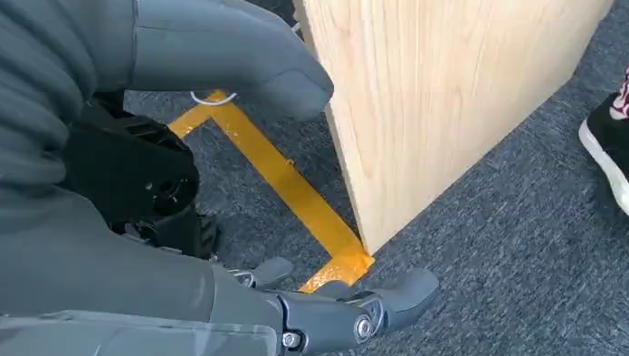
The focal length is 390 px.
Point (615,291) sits 612 mm from the camera.
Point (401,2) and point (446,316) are 509 mm apart.
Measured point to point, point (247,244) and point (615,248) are 663 mm apart.
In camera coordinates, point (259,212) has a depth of 799 mm.
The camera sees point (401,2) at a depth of 322 mm.
